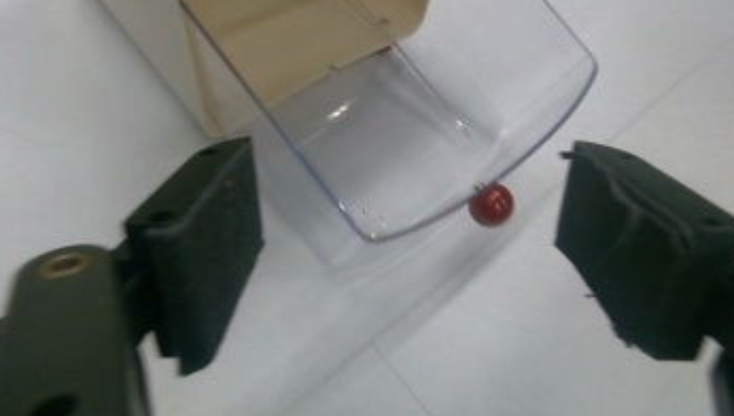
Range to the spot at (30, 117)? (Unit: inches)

8.1 inches.

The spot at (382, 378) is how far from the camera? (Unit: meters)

0.172 meters.

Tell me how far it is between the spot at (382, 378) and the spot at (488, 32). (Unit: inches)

8.0 inches.

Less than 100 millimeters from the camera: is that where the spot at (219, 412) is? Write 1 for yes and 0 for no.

0

